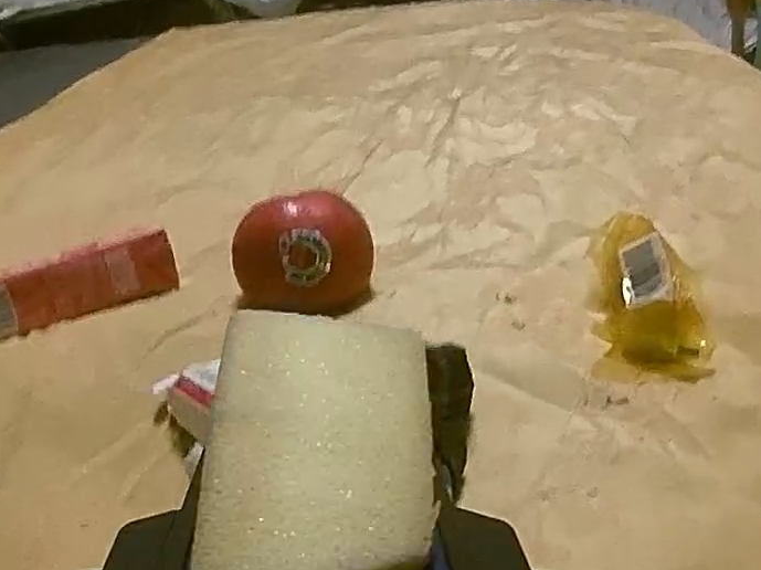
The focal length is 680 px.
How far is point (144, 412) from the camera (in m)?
0.33
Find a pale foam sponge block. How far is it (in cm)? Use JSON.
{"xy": [314, 527], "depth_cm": 8.7}
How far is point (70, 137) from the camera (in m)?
0.80
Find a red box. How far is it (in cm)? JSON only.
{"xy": [129, 267], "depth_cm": 40.2}
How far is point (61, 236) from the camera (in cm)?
53.0
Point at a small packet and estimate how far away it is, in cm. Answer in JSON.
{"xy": [645, 297], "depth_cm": 29.4}
